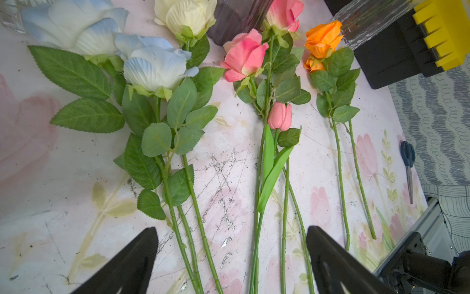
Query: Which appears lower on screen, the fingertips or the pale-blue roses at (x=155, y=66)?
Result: The fingertips
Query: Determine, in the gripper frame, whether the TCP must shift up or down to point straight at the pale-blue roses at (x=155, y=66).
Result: Up
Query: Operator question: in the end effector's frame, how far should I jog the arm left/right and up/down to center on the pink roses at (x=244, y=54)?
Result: 1.7 centimetres to the right, 8.7 centimetres up
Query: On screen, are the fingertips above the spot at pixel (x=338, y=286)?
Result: Yes
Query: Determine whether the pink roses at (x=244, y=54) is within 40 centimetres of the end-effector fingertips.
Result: Yes
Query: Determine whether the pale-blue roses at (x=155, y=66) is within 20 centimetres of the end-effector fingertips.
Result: Yes
